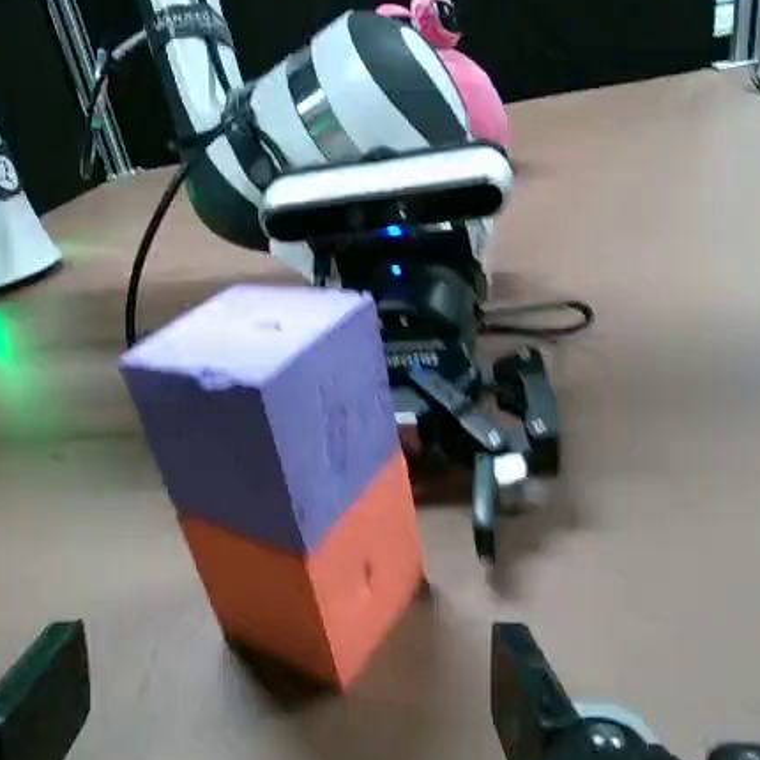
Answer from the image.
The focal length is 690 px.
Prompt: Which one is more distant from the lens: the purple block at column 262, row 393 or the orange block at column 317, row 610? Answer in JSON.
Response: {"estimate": "orange block"}

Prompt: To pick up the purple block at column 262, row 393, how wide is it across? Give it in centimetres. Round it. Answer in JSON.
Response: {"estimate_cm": 8}

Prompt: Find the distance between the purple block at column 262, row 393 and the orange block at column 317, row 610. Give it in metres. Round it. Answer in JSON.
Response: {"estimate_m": 0.08}

